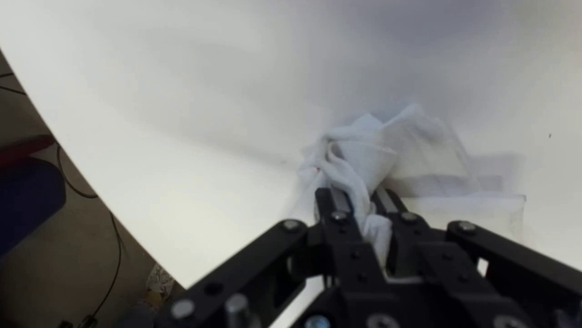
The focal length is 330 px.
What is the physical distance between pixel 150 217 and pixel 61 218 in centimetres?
129.3

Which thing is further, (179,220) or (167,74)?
(179,220)

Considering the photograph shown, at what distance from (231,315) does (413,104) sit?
14.0 cm

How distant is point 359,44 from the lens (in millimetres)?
169

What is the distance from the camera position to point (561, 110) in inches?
6.59

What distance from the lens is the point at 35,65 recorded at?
20.0cm

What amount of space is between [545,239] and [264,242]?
180mm

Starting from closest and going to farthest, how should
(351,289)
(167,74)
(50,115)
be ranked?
(351,289)
(167,74)
(50,115)

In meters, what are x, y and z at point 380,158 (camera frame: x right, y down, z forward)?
(0.043, -0.003, 0.160)

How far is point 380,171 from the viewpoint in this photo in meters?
0.16

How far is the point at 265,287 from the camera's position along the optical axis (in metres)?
0.10

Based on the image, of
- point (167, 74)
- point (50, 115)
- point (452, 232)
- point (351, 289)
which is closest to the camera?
point (351, 289)

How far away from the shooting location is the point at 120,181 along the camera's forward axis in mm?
224

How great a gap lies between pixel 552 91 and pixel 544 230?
8.1 centimetres

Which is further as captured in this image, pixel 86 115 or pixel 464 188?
pixel 86 115

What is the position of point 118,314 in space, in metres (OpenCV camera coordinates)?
(-0.723, 0.631, 1.403)

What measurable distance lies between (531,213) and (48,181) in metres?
1.32

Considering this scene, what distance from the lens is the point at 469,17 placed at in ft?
0.52

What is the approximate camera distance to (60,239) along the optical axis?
129.8cm

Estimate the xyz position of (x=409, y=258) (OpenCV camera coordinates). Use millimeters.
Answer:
(39, 31, 110)

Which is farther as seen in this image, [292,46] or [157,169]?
[157,169]

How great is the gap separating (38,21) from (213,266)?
0.608ft

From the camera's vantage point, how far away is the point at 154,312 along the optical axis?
3.263 ft
